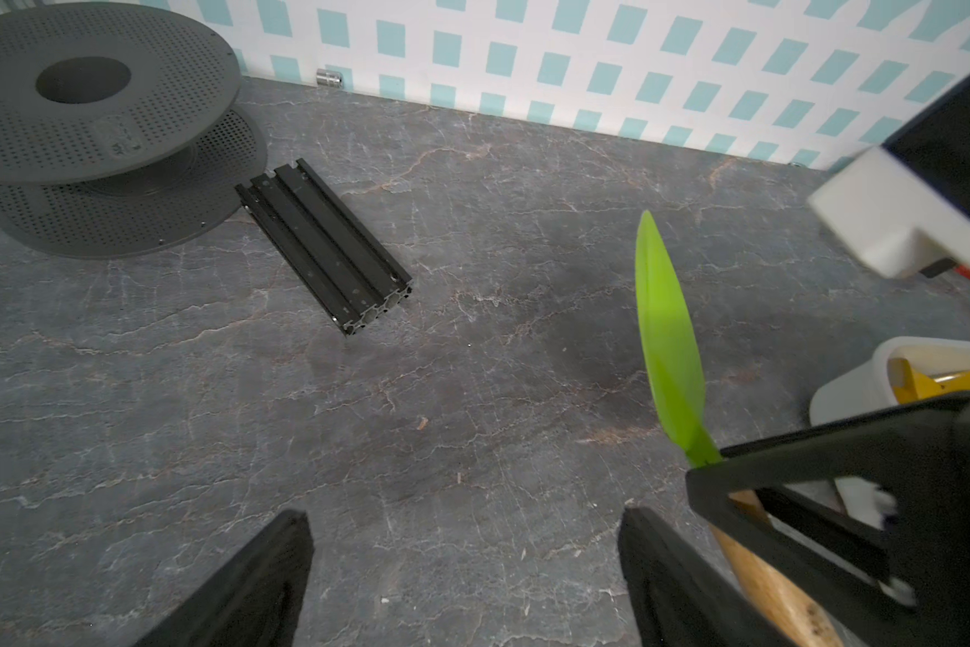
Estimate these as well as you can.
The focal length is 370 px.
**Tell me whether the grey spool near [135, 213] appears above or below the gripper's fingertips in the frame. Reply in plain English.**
In the frame, the grey spool near [135, 213] is above the gripper's fingertips.

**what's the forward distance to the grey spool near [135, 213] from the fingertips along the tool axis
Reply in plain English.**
Estimated 22.8 cm.

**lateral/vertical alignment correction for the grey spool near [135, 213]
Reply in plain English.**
25.0 cm to the left and 2.8 cm up should do it.

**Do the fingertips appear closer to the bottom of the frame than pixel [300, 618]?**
No.

